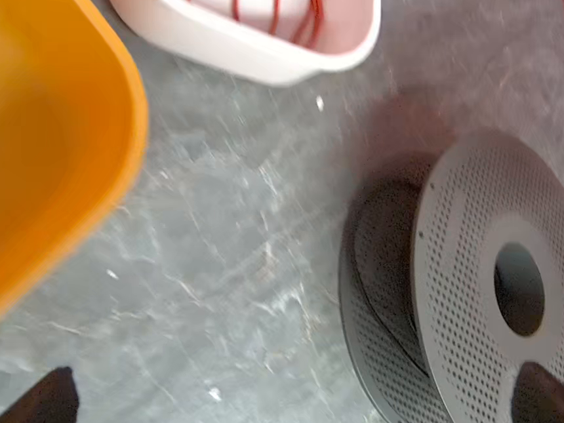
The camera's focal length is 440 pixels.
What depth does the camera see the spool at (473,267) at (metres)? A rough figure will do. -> The spool at (473,267) sits about 0.27 m away.
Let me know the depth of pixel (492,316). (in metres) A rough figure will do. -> Roughly 0.27 m.
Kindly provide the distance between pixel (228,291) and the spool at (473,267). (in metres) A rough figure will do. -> Looks like 0.15 m.
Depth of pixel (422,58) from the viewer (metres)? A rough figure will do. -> Looks like 0.38 m.
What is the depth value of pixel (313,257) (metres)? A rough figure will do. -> Around 0.29 m.
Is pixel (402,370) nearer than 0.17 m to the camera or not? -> no
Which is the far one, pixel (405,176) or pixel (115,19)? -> Pixel (405,176) is the more distant one.
